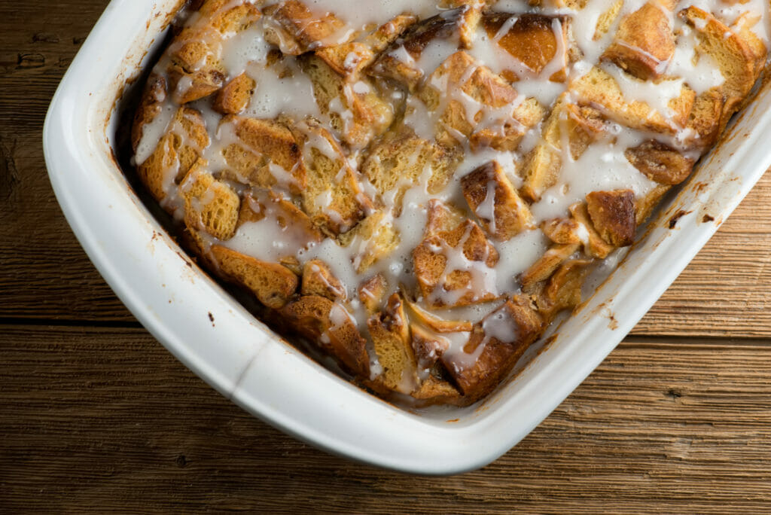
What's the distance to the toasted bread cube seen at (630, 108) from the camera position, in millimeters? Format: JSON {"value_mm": 326}
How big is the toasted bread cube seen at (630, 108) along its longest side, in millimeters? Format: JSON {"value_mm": 48}
